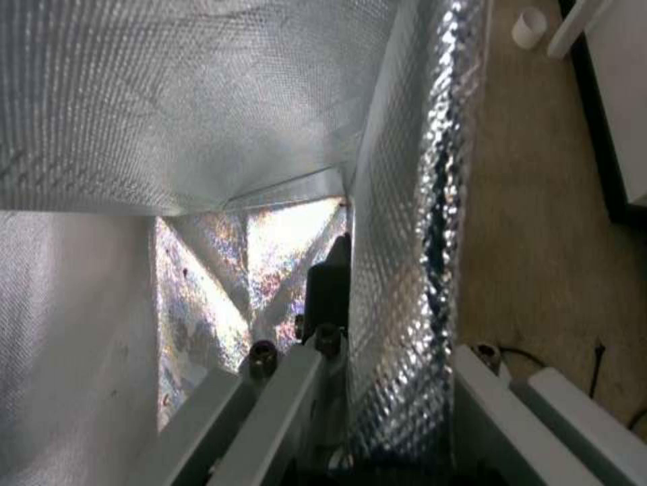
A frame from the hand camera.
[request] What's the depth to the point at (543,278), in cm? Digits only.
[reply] 80.9
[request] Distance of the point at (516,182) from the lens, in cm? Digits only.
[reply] 88.6
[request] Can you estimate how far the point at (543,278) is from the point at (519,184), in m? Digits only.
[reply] 0.201
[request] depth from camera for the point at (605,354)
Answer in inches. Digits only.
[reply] 30.3
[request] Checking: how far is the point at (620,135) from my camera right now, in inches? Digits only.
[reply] 34.6
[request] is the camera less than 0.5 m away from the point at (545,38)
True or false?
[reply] false
